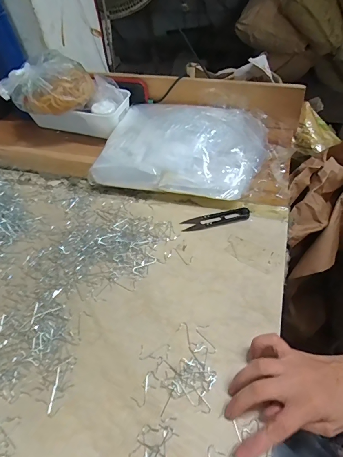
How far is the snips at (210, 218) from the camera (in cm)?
48.9
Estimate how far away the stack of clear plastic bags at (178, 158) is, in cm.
55.7
